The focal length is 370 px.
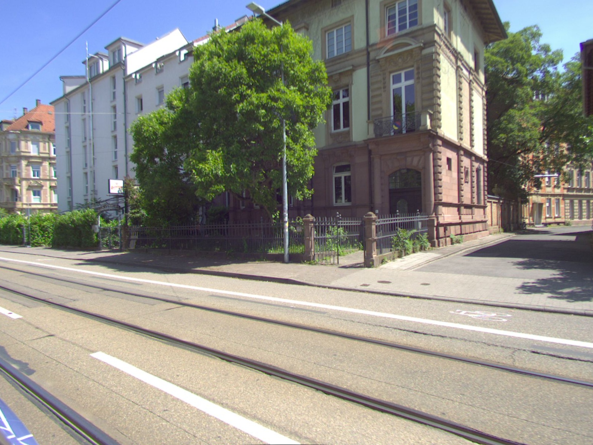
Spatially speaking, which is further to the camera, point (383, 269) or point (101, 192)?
point (101, 192)

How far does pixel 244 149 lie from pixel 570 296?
34.4ft

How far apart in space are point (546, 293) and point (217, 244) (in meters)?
15.1

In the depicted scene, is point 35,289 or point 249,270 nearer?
point 35,289

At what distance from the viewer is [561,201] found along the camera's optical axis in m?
45.2

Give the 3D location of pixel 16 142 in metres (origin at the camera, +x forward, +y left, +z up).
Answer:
(54.45, 41.96, 11.67)

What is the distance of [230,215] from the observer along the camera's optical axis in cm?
2155

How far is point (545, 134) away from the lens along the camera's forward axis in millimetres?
34920

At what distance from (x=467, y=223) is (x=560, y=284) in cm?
1251

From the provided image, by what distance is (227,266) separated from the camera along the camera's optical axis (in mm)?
12685

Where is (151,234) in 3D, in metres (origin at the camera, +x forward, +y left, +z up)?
(19.71, 7.80, -0.62)

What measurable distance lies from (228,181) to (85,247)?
16.3m

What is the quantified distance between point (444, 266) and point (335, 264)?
323 cm

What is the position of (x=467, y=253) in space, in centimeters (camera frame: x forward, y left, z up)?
(1327, -607, -106)

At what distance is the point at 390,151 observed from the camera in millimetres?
17407

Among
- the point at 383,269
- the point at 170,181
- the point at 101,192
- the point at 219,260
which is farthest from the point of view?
the point at 101,192

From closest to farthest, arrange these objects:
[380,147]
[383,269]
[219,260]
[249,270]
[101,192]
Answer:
[383,269], [249,270], [219,260], [380,147], [101,192]

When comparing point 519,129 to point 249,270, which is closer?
point 249,270

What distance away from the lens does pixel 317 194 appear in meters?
20.2

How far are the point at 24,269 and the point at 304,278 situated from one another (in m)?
10.3

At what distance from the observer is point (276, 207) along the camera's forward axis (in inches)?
689

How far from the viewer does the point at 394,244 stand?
13123mm

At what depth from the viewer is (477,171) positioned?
2304 centimetres
